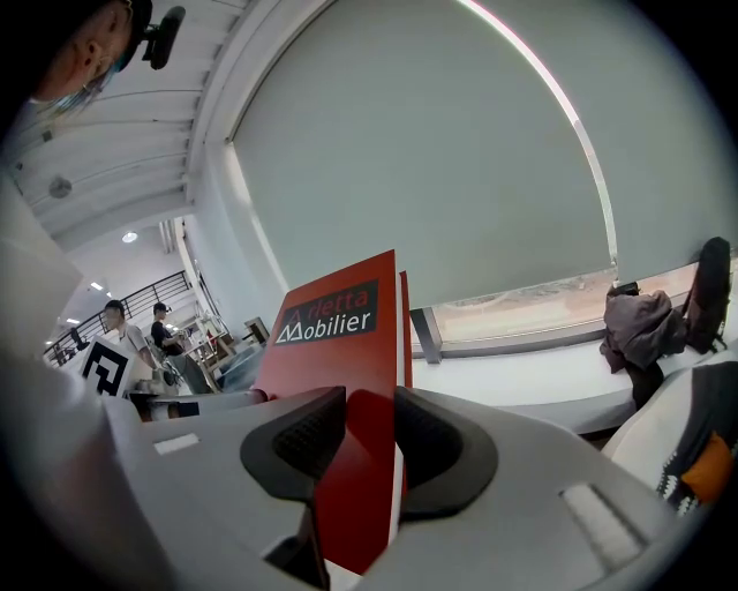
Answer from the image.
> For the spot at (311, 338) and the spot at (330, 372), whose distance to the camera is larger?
The spot at (311, 338)
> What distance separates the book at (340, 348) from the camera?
13.4 centimetres
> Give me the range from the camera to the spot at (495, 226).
47.9 centimetres
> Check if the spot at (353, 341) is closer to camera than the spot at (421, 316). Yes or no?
Yes
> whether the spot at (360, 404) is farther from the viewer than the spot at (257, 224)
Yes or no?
No
